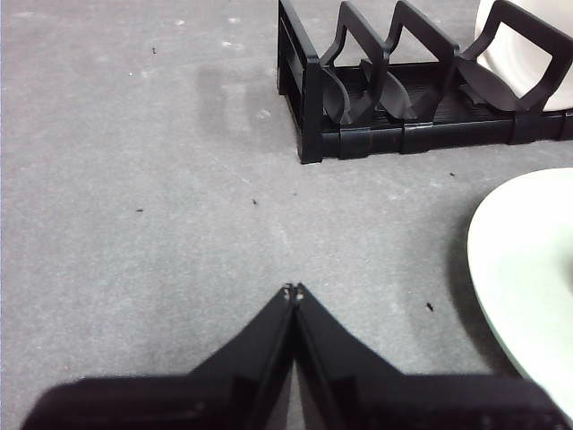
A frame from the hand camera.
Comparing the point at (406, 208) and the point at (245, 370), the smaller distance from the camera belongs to the point at (245, 370).
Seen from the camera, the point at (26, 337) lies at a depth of 0.197 metres.
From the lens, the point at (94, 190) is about 0.272 metres away.
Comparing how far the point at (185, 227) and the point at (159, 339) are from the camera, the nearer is the point at (159, 339).
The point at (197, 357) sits 0.193 metres from the camera.
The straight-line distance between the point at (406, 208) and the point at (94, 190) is 0.208 metres.
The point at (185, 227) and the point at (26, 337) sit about 0.098 metres from each other.
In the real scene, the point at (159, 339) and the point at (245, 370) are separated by 0.135 metres, point to point.
